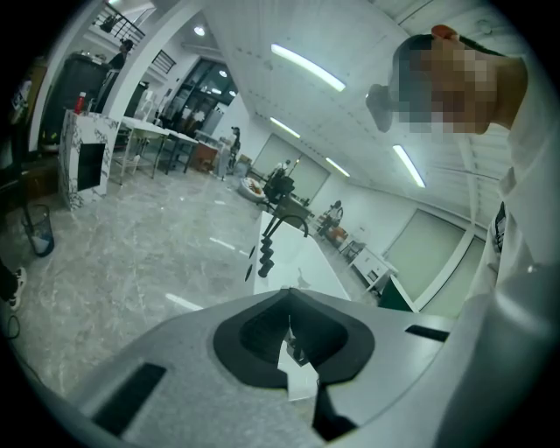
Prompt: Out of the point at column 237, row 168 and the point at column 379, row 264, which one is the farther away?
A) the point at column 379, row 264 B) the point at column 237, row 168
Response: B)

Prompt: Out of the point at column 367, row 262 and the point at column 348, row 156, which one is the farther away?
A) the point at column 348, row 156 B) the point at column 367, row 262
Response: A)

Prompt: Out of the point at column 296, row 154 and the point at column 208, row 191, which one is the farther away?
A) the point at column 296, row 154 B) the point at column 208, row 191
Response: A)

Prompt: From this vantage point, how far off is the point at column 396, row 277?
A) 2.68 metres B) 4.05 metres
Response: A)

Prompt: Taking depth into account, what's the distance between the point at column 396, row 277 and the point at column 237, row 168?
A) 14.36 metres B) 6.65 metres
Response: B)

